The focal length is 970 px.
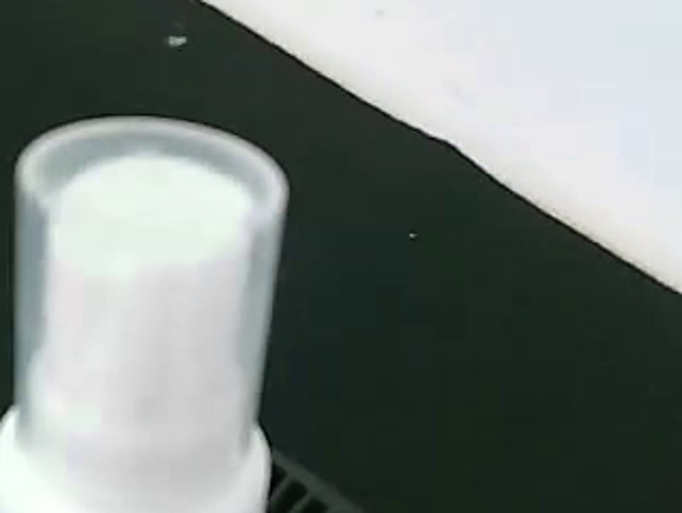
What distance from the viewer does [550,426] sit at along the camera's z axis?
27.2cm

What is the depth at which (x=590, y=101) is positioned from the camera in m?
0.35

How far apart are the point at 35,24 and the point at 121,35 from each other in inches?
1.17

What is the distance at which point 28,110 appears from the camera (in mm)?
300

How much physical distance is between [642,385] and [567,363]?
0.91 inches

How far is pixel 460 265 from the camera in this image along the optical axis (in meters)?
0.31

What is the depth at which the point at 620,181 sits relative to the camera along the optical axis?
0.36 meters

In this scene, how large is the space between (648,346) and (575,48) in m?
0.11

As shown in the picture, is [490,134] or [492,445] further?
[490,134]

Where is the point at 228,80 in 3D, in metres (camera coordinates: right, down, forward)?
(-0.040, -0.062, 0.343)

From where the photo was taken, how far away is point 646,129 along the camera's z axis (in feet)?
1.14

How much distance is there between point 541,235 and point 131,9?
6.58 inches

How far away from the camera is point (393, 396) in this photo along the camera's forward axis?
0.865 ft

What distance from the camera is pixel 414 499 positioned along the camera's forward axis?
24.3cm

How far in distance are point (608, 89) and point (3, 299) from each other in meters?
0.21

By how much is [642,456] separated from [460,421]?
0.05m

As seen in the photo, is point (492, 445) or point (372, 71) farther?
point (372, 71)

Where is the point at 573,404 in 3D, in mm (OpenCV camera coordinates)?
(64, 42, 280)

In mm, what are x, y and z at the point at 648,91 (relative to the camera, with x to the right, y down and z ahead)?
(100, -54, 341)

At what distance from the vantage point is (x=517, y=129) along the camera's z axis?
36.9 cm
